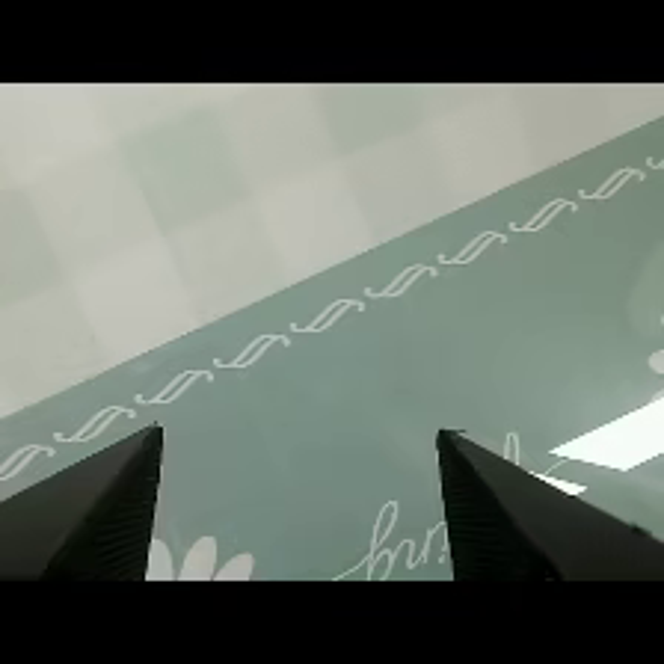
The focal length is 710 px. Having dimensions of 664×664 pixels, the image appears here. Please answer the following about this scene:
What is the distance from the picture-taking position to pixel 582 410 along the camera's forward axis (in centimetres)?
34.2

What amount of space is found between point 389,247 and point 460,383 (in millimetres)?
72

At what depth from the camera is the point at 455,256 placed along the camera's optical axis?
1.025 feet

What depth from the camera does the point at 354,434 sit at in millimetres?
317

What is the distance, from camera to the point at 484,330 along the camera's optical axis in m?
0.322

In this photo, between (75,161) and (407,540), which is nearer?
(75,161)

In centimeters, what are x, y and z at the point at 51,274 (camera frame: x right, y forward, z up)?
(-10.0, 27.7, 2.7)

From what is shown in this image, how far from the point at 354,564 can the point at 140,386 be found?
0.422 feet

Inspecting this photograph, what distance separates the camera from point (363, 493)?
32.4 centimetres

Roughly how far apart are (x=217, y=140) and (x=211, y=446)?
0.126 metres

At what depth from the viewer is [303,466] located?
0.315 metres

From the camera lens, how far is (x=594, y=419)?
34.5cm

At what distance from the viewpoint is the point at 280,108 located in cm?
28.3

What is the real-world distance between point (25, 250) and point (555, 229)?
22.5 cm

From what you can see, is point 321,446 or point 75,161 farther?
point 321,446

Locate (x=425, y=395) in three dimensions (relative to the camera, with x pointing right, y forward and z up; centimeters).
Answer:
(5.2, 32.2, -2.4)

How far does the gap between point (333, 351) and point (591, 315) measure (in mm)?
125

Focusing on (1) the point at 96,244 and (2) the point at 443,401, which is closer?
(1) the point at 96,244

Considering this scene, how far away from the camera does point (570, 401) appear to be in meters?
0.340

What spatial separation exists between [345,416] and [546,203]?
0.131 m

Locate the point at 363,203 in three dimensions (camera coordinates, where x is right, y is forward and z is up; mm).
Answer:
(22, 298, 59)
